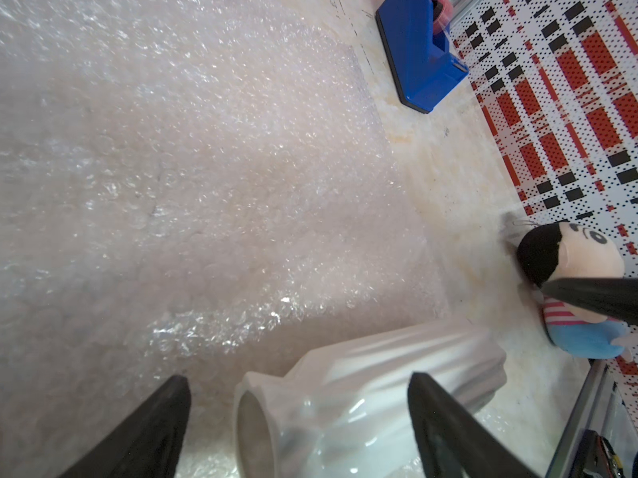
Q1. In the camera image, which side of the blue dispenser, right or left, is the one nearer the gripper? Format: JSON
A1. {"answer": "left"}

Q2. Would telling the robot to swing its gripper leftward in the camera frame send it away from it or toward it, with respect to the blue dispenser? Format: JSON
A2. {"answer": "away from it"}

